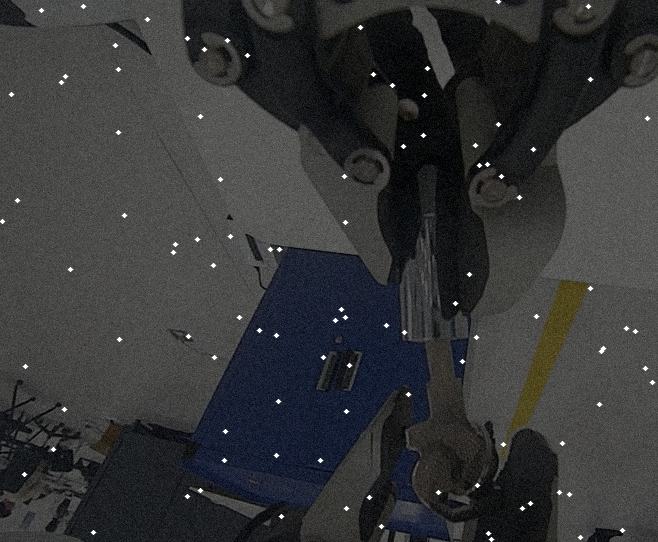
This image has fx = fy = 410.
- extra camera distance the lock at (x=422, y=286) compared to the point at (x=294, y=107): 1.1 inches
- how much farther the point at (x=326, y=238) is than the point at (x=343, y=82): 18.9 inches
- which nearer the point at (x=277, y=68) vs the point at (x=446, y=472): the point at (x=277, y=68)
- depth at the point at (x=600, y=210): 15.2 inches
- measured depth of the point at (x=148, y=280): 86.2 inches
